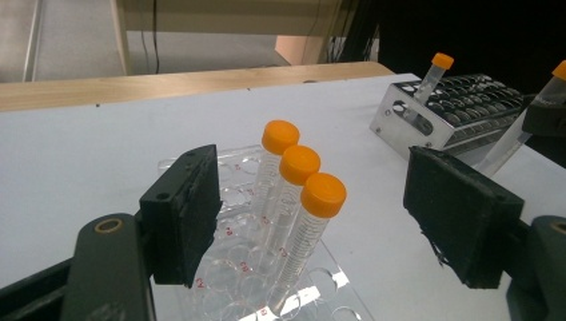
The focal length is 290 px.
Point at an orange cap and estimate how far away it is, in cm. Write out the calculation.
Location: (323, 194)
Edge pixels: (313, 214), (332, 176)
Apparent size = √((332 − 313)² + (214 − 176)²) = 42 px
Actual size ≈ 2.1 cm
Distance from the camera = focal length × actual size / apparent size = 290 × 2.1 / 42 = 14.5 cm
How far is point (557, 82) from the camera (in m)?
0.214
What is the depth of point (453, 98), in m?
0.380
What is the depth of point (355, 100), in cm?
48.1
